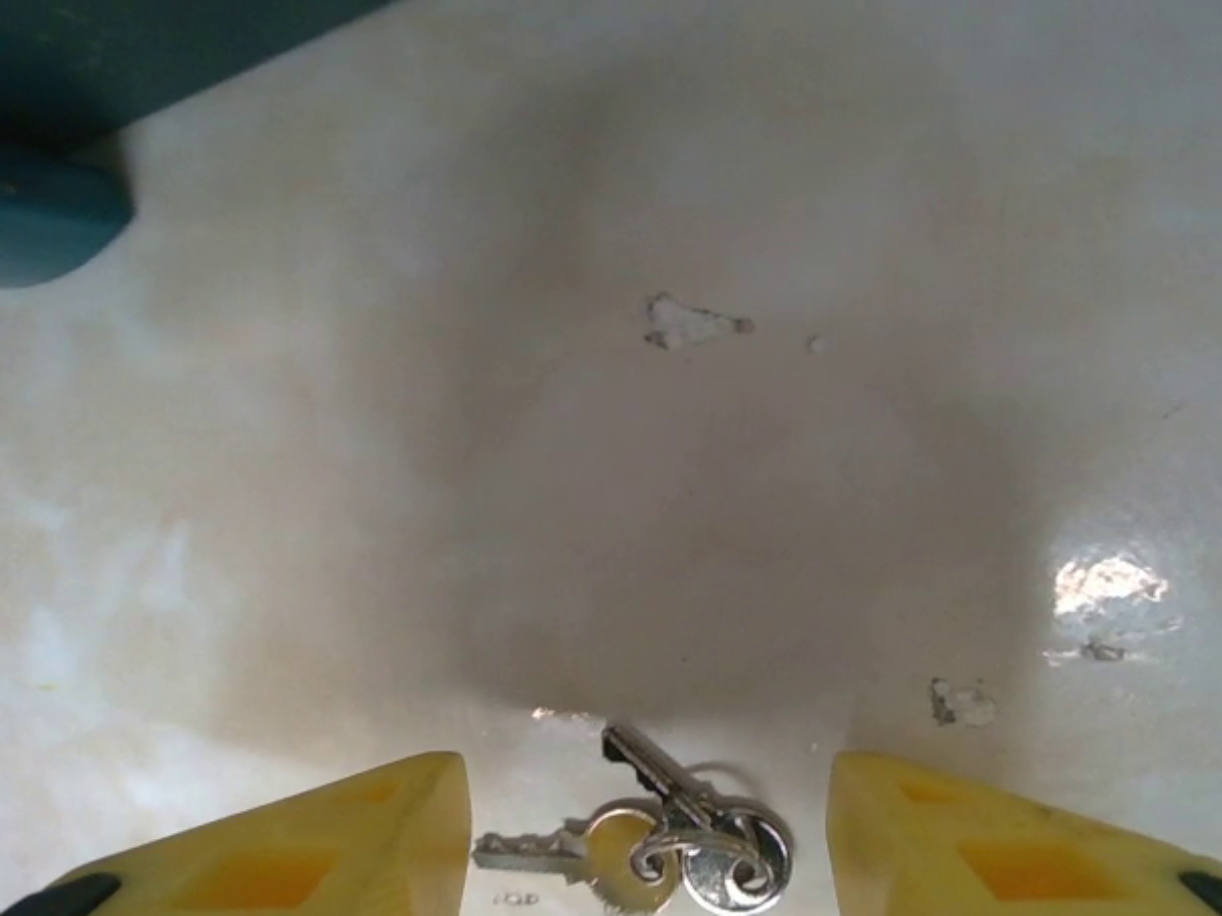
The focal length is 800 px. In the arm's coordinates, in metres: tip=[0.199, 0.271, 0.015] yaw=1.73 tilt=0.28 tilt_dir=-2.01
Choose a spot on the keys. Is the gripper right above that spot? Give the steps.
Keys: pixel (673, 842)
Where the gripper would land: (665, 748)
Error right in the picture ≈ 0.001 m
Error up in the picture ≈ -0.014 m
Picture right, in the arm's axes = (cos(yaw), sin(yaw)) = (cos(1.73), sin(1.73)) = (-0.159, 0.987)
Picture up, in the arm's axes = (-sin(yaw), cos(yaw)) = (-0.987, -0.159)
Move = error right * picture right + error up * picture up = 0.001 * (-0.159, 0.987) + (-0.014) * (-0.987, -0.159) = (0.014, 0.003) m
Goal = tip + move = (0.199, 0.271) + (0.014, 0.003) = (0.213, 0.274) m
Length of the move = sqrt(0.014^2 + 0.003^2) = 0.014 m
Lined up (within 0.02 m)? 0.014 < 0.02, so yes
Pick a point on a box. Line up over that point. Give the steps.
Box: pixel (172, 45)
Where the gripper would land: (665, 748)
Error right in the picture ≈ -0.051 m
Error up in the picture ≈ 0.081 m
Picture right, in the arm's axes = (cos(yaw), sin(yaw)) = (cos(1.73), sin(1.73)) = (-0.159, 0.987)
Picture up, in the arm's axes = (-sin(yaw), cos(yaw)) = (-0.987, -0.159)
Move = error right * picture right + error up * picture up = -0.051 * (-0.159, 0.987) + 0.081 * (-0.987, -0.159) = (-0.072, -0.063) m
Goal = tip + move = (0.199, 0.271) + (-0.072, -0.063) = (0.127, 0.208) m
Length of the move = sqrt((-0.072)^2 + (-0.063)^2) = 0.096 m
Lined up to begin with (within 0.02 m)? 0.096 >= 0.02, so no
